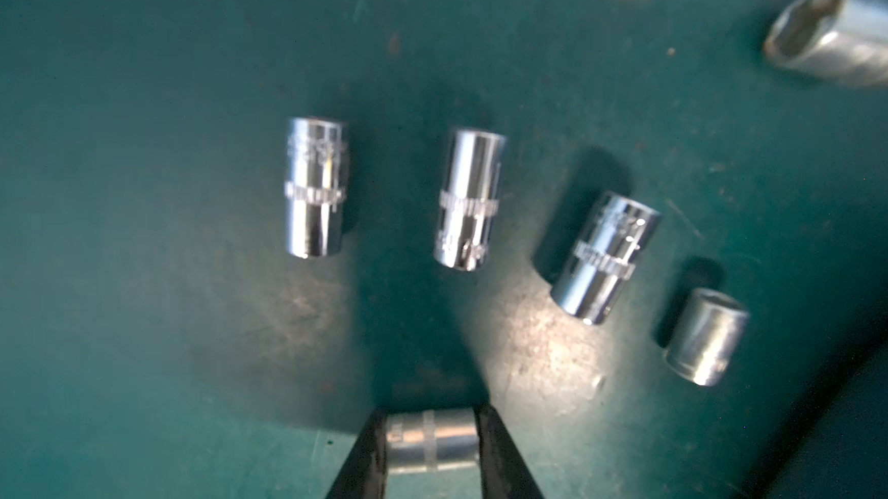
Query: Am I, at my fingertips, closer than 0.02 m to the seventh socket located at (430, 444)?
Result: Yes
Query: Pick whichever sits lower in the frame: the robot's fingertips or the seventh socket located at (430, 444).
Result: The seventh socket located at (430, 444)
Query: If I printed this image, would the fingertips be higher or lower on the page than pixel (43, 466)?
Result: Higher
